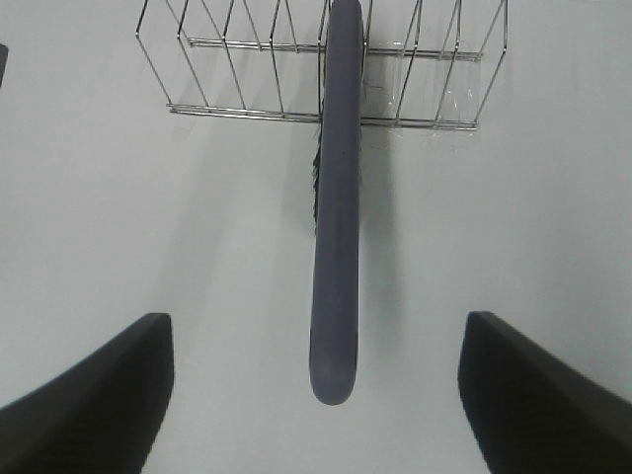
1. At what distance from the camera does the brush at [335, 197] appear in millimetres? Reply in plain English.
That's 303 millimeters.
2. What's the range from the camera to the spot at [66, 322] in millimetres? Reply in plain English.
It's 428 millimeters away.
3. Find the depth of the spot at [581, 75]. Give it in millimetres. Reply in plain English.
Around 483 millimeters.
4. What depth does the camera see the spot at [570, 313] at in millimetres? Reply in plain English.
Somewhere near 411 millimeters.
